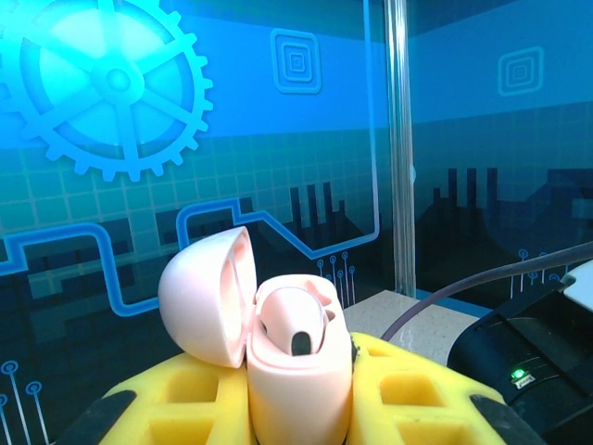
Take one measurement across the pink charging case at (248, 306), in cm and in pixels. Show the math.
Physical size ≈ 4.6 cm
Endpoints: (194, 242), (348, 425)
Size in the image = √((348 − 194)² + (425 − 242)²) = 239 px
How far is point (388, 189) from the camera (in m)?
0.887
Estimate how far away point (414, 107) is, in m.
0.837
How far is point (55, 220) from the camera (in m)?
0.485
